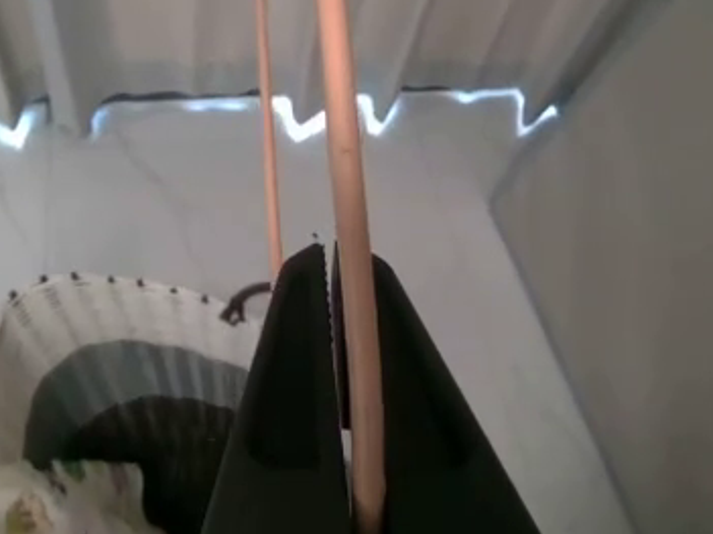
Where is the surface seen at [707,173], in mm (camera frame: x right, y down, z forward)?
(512, -137, 1039)

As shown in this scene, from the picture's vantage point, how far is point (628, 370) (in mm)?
1178

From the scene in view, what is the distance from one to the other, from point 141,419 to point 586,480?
0.78 meters

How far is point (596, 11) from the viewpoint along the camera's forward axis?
1448 mm

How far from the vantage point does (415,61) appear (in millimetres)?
1513

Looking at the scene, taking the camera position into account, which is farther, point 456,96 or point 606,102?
point 456,96

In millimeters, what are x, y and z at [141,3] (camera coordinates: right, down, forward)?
(-399, -489, 1191)

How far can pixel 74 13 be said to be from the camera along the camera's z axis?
1.12m

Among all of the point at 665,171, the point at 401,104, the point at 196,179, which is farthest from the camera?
the point at 401,104

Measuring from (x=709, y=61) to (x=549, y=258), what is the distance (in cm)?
44.3

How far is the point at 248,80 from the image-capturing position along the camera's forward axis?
55.88 inches

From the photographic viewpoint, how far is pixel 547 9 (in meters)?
1.46

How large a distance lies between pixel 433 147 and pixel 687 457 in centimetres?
80.1

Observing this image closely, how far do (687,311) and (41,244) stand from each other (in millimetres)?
1112

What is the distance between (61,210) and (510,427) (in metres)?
0.94

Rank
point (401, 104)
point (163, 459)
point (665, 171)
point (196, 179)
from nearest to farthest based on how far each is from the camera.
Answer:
point (163, 459), point (665, 171), point (196, 179), point (401, 104)

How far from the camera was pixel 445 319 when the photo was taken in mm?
1318

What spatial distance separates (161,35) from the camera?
49.87 inches

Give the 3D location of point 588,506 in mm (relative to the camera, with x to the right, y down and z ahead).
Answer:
(396, 415, 1181)

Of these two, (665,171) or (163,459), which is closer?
(163,459)

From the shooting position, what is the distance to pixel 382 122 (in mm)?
1527

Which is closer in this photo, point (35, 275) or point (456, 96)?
point (35, 275)

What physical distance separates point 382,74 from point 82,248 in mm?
734
